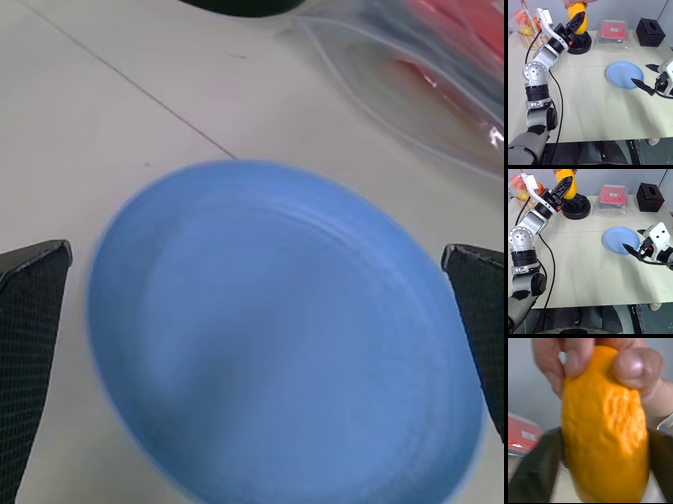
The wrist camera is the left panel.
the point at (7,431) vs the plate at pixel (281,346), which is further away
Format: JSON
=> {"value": "plate at pixel (281,346)"}
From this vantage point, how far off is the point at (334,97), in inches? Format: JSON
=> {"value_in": 16.5}
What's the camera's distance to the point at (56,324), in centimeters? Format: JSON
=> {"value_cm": 9.1}
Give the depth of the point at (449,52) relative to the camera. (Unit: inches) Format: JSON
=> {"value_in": 16.4}
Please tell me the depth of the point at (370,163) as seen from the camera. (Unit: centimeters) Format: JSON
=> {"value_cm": 38.8}
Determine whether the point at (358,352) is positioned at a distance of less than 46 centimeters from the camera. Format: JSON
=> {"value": true}
